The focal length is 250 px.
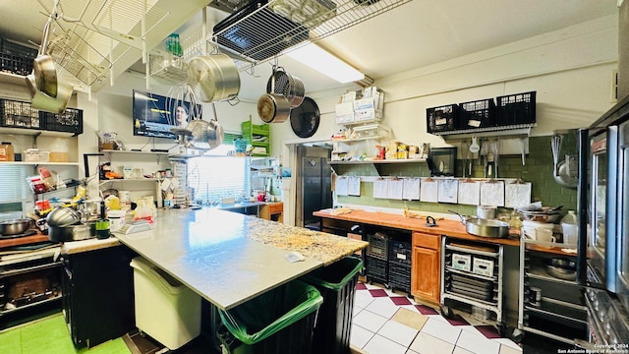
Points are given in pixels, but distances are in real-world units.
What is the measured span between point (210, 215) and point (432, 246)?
248 cm

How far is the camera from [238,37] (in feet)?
5.88

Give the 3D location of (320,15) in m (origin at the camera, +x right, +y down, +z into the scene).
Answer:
(0.04, -0.98, 1.50)

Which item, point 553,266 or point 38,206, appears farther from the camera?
point 38,206

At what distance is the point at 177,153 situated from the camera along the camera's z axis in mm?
3520

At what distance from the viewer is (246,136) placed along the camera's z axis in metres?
4.67

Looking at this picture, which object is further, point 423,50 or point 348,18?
point 423,50

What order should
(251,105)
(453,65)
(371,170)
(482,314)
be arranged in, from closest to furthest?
1. (482,314)
2. (453,65)
3. (371,170)
4. (251,105)

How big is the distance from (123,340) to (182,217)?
3.85 ft

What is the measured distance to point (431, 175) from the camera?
3.11m

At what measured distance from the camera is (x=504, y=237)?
2256 mm

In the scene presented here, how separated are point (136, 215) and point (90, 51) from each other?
1809 mm

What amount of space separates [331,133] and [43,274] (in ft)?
12.3

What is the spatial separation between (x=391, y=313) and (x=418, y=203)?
1443 millimetres

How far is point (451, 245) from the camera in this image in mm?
2459

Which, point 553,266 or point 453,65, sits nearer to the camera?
point 553,266

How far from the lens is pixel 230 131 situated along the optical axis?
457cm

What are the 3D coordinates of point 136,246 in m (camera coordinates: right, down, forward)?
(-1.25, 0.49, 1.74)

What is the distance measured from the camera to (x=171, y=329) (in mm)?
1659

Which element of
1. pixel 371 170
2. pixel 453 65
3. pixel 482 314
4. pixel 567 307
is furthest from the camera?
pixel 371 170

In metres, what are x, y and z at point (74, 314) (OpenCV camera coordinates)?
(-1.78, 1.01, 1.83)

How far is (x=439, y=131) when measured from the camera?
2.75 metres

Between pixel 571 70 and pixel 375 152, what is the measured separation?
2.10m
